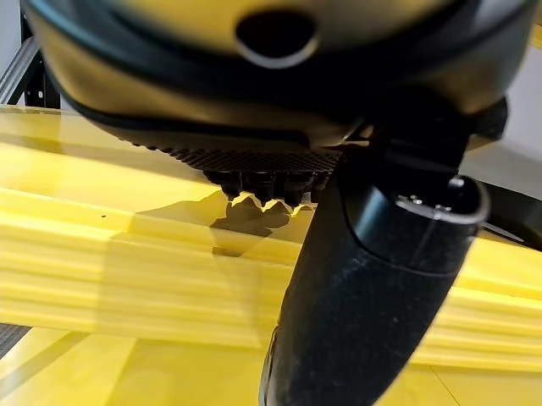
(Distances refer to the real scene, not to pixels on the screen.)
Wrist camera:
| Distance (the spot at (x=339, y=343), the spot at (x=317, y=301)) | 12mm |
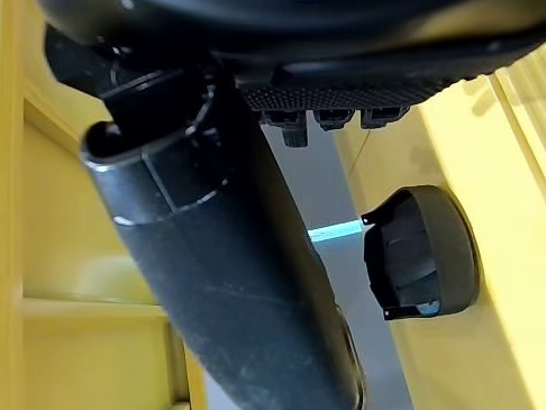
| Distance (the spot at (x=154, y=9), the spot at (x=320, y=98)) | 34mm |
